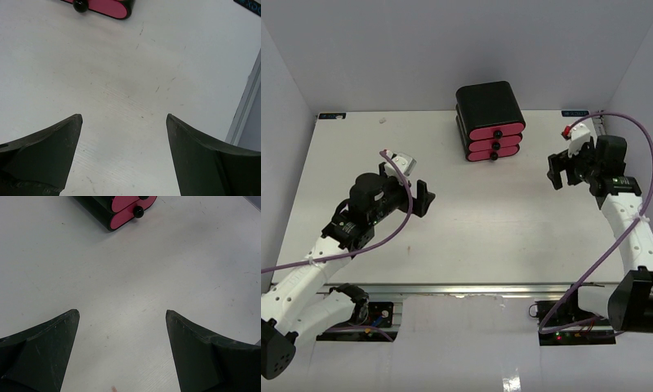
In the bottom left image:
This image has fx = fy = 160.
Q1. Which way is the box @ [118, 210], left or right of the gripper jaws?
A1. left

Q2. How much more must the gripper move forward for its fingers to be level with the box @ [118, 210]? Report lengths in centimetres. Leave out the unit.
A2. 31.2

